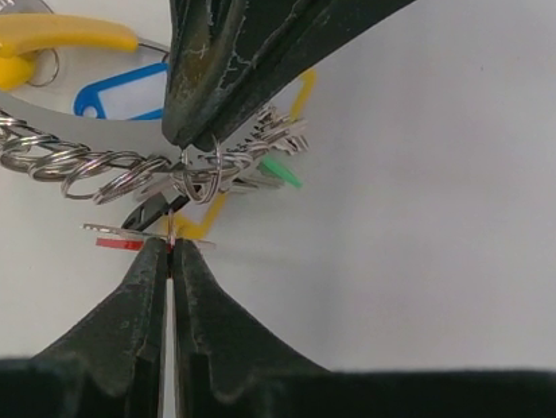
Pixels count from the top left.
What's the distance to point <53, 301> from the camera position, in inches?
8.6

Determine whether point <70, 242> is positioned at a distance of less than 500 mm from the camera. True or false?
True.

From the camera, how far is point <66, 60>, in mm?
219

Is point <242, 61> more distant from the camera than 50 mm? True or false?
True.

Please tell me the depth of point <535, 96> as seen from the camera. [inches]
15.6

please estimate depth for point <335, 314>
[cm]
30.4

